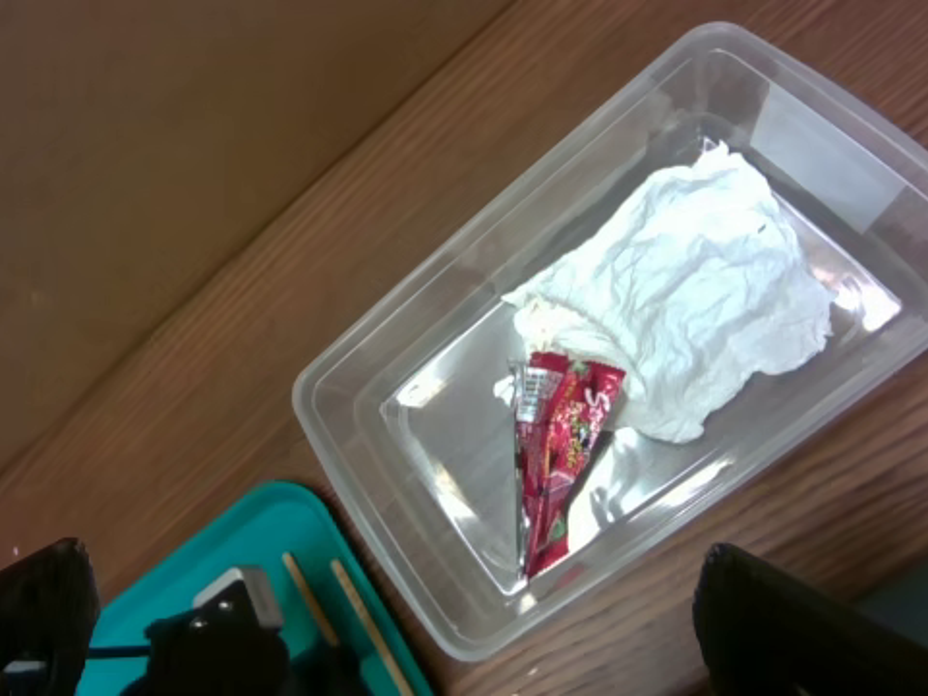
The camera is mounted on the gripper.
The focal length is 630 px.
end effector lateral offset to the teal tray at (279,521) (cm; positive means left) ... 8.9
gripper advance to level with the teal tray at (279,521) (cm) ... 31.0
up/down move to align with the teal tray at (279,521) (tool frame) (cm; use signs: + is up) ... -25.2
